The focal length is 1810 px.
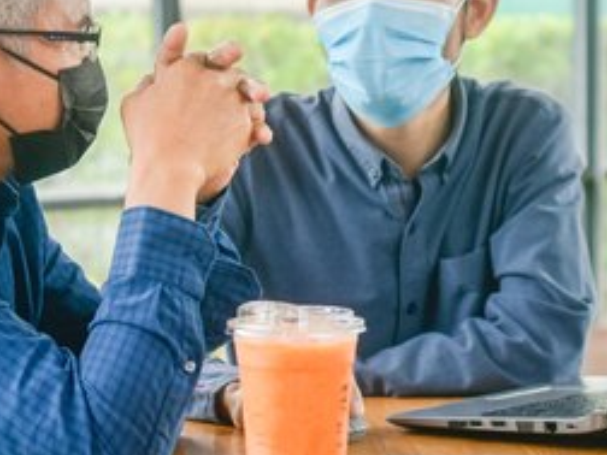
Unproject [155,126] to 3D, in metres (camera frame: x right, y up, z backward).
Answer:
(-0.13, 0.09, -1.59)

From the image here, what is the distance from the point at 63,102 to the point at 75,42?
2.3 inches

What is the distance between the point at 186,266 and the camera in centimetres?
150

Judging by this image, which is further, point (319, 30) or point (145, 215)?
point (319, 30)

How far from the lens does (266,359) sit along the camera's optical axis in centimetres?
139

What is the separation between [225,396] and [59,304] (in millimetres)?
245

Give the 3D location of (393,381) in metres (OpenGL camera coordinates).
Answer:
(0.10, -0.17, -2.00)

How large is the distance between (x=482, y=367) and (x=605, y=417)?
12.7 inches

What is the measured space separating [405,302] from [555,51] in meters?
1.89

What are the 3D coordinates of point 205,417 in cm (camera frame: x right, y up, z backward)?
(-10, -20, -188)

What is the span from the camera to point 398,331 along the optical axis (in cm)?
226

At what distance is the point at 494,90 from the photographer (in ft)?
7.84

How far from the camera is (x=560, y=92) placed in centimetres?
403

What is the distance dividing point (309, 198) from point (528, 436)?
2.03 feet

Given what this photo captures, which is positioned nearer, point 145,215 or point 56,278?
point 145,215

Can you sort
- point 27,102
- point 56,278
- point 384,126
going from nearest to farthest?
point 27,102, point 56,278, point 384,126

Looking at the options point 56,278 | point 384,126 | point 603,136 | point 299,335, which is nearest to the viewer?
point 299,335

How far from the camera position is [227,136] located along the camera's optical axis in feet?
5.35

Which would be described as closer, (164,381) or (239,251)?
(164,381)

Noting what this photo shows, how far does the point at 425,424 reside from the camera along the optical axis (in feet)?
5.87

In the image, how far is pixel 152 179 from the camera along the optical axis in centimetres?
154

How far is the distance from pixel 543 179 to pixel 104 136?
57.3 inches

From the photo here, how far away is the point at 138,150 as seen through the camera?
1.57 metres
